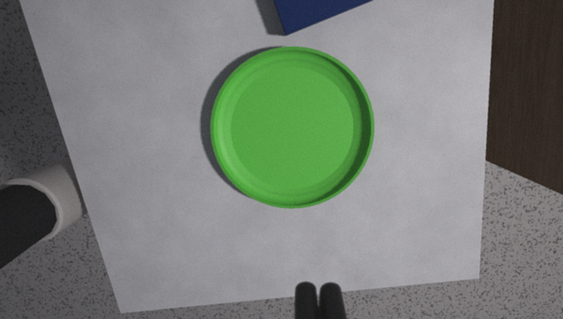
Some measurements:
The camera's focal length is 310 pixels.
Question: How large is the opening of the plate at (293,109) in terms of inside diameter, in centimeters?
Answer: 18.8

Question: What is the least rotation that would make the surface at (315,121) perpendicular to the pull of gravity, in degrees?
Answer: 0

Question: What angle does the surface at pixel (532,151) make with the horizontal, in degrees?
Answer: 90

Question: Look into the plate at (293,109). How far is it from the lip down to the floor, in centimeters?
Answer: 1.3

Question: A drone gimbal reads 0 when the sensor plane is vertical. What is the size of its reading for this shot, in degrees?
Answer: 74

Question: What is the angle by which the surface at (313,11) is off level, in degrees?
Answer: 0

